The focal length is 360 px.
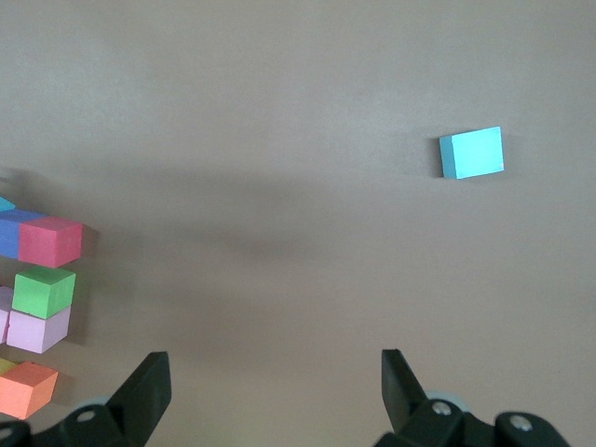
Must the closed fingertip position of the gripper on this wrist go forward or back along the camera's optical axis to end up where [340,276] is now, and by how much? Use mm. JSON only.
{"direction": "forward", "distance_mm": 409}

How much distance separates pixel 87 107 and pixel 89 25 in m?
0.119

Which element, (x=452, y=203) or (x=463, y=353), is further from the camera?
(x=463, y=353)

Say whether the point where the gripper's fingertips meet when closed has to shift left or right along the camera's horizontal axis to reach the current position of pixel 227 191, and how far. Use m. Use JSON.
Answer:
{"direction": "left", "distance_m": 0.102}

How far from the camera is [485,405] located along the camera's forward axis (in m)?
0.592

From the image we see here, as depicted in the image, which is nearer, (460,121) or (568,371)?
(460,121)

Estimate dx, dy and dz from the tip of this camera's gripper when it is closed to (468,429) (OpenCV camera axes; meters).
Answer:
(0.058, -0.003, -0.065)

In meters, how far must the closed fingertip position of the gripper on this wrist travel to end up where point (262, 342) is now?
0.466

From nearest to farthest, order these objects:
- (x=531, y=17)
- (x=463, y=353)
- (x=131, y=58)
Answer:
1. (x=531, y=17)
2. (x=131, y=58)
3. (x=463, y=353)

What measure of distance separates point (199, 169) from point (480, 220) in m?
0.435

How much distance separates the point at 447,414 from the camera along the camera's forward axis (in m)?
0.100

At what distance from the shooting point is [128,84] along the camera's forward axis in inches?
21.43

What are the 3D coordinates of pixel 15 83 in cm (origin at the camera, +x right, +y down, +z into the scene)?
(-44.6, -22.2, 55.9)

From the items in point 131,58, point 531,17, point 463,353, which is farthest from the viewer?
point 463,353

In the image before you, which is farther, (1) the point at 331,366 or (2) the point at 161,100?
(1) the point at 331,366

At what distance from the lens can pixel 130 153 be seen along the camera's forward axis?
565mm

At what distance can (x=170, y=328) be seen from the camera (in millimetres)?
617

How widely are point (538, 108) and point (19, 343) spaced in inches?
34.09

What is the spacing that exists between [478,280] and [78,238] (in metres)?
0.645

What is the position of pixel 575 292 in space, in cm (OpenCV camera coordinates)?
(42.0, 10.4, 54.4)

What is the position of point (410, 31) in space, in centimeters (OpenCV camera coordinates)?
(15.3, -27.0, 49.7)

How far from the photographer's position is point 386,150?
530mm

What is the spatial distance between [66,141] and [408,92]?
0.533m

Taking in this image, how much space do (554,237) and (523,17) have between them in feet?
1.028

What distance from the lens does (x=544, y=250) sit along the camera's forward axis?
537 millimetres

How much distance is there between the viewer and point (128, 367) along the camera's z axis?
0.639 metres

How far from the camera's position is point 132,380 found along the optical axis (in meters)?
0.122
